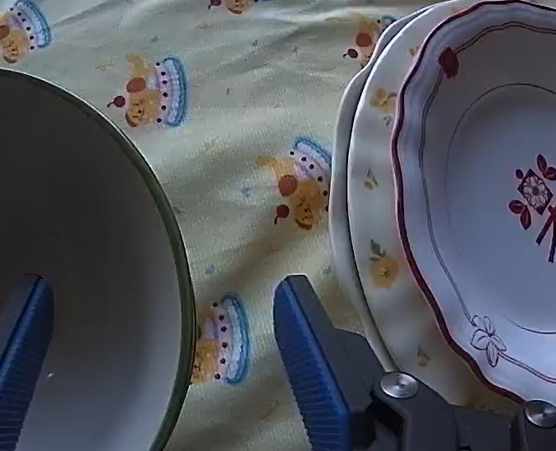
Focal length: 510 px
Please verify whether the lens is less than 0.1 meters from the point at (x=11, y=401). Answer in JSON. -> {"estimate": true}
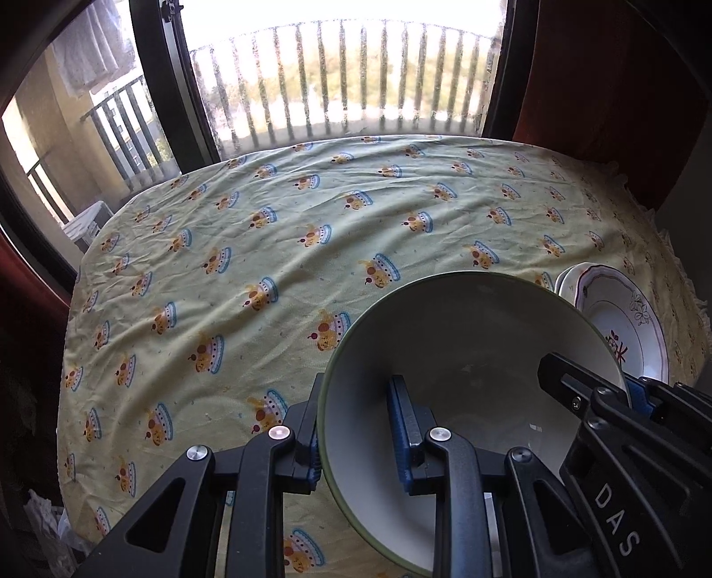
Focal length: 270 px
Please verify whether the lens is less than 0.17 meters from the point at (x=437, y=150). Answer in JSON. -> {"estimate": false}
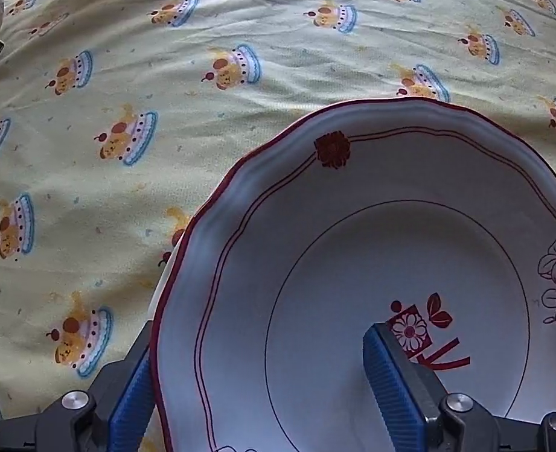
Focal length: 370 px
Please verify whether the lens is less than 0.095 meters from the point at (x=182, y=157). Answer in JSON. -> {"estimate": false}
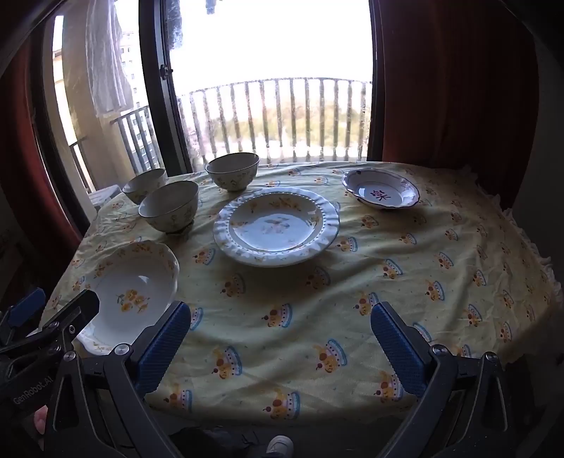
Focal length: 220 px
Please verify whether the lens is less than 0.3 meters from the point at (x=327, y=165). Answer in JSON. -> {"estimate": false}
